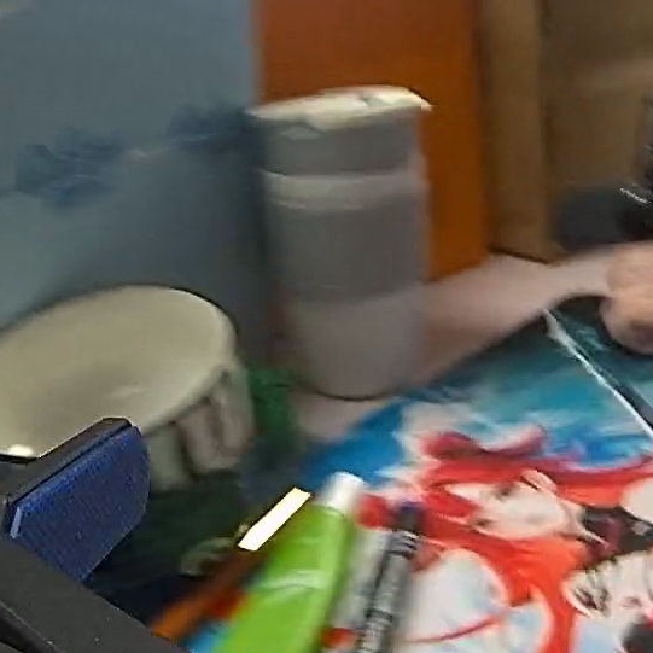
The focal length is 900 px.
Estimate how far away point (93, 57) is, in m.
0.36
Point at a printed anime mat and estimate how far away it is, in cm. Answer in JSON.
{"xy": [563, 496], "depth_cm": 35.4}
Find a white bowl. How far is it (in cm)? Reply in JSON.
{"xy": [104, 375], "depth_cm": 32.5}
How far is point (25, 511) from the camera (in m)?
0.10
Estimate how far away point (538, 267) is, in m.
0.63
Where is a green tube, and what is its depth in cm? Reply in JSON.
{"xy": [291, 593], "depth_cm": 27.7}
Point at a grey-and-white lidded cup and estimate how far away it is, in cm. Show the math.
Pixel: (348, 237)
Opposite edges: (268, 253), (427, 237)
Size in the image = sqrt((427 - 268)^2 + (253 - 237)^2) = 160 px
Physical size: about 7.9 cm
Depth = focal length * physical size / size in the image = 900 * 7.9 / 160 = 44.4 cm
